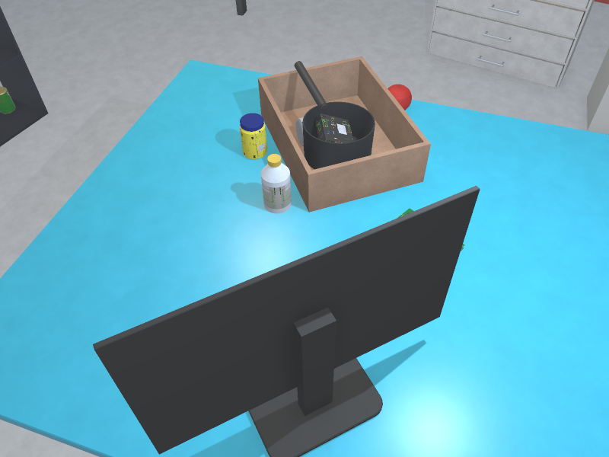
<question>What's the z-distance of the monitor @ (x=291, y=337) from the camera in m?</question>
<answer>about 0.79 metres</answer>
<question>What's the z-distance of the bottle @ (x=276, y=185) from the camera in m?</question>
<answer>about 1.21 metres</answer>
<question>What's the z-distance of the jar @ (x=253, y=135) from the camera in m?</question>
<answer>about 1.34 metres</answer>
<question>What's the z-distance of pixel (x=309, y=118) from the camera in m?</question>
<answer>about 1.32 metres</answer>
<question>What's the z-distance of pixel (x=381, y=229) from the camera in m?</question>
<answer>about 0.70 metres</answer>
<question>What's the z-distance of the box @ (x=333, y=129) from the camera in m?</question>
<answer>about 1.31 metres</answer>
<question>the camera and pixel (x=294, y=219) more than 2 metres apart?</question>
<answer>no</answer>
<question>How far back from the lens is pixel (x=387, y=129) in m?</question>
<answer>about 1.44 metres</answer>
